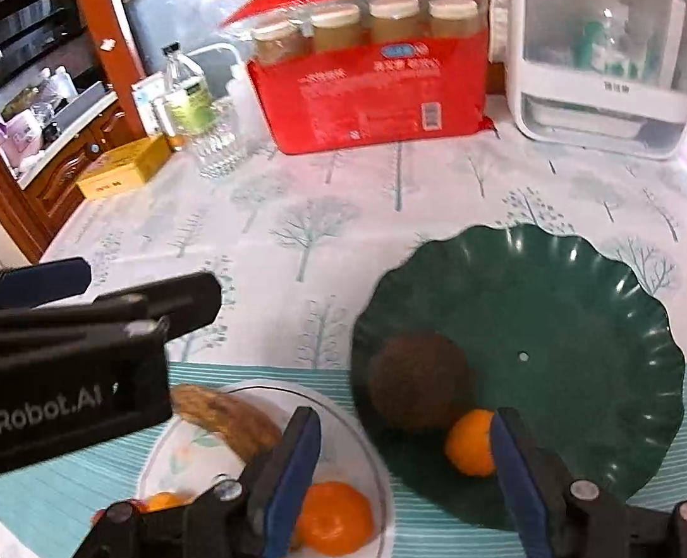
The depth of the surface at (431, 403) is 19.7 centimetres.
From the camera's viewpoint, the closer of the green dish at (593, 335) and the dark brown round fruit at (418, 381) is the dark brown round fruit.
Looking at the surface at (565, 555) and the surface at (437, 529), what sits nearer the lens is the surface at (565, 555).
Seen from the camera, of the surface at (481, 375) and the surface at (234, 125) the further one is the surface at (234, 125).
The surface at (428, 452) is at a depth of 21.0 centimetres.
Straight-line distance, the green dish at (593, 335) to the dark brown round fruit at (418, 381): 15.0 centimetres.
